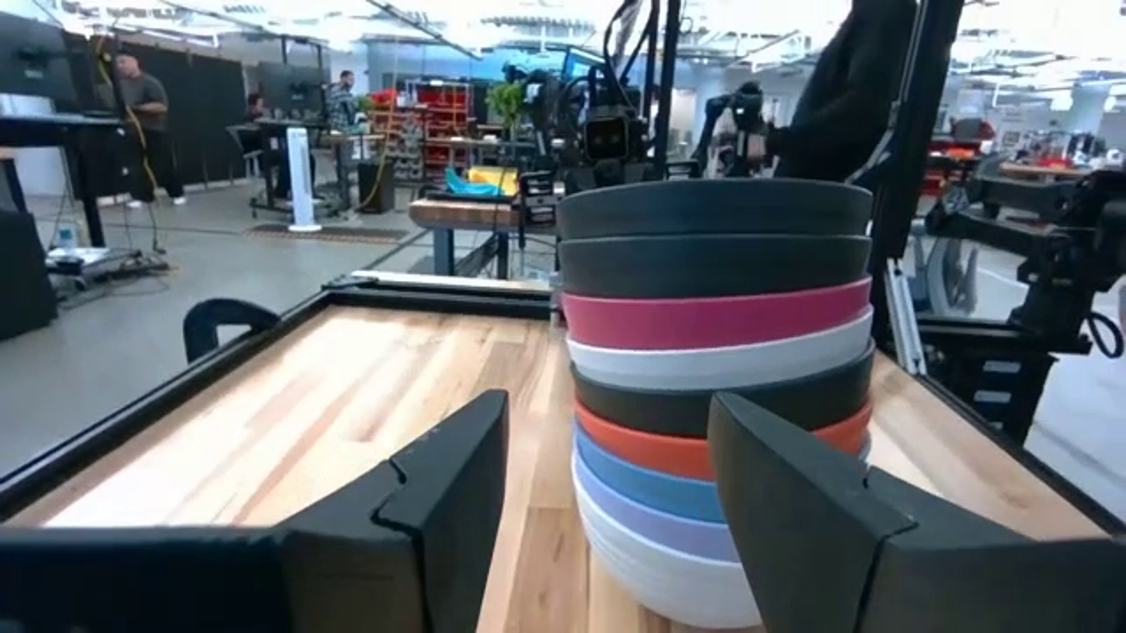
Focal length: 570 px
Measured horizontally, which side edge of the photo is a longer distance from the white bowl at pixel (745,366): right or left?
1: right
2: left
2
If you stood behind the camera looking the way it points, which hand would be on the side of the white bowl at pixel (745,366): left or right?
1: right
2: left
1
